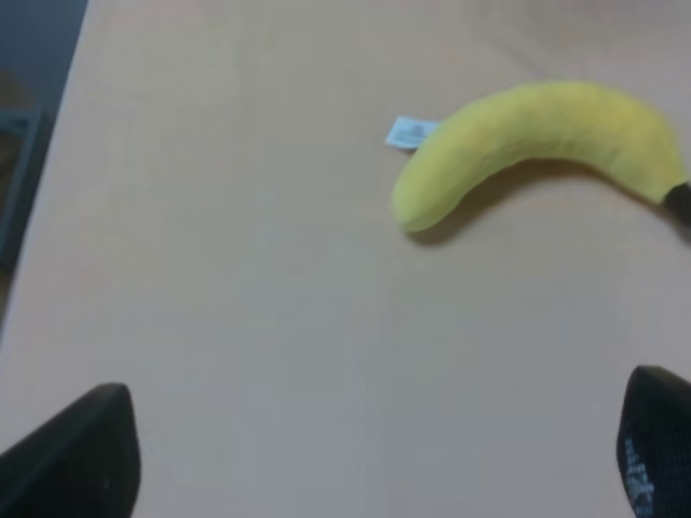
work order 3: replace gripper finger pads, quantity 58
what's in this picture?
a yellow plush-looking banana with a small pale tag lies on a light-coloured flat surface, with dark gripper fingers at the bottom corners.
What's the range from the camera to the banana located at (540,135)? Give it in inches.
14.9 inches
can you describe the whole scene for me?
a pale, mostly empty surface fills most of the view, with a soft-looking yellow banana toward the upper right. its dark tip is at the right edge, and a small whitish tag sticks out from its other side. two dark gripper fingers show in the bottom corners, and there's a darker area past the surface's edge on the left.
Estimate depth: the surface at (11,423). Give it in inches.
15.3 inches
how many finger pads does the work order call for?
58 finger pads
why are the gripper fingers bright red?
they're not red, they're dark, close to black
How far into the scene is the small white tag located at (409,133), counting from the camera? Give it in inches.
16.8 inches
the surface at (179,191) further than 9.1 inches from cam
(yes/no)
yes
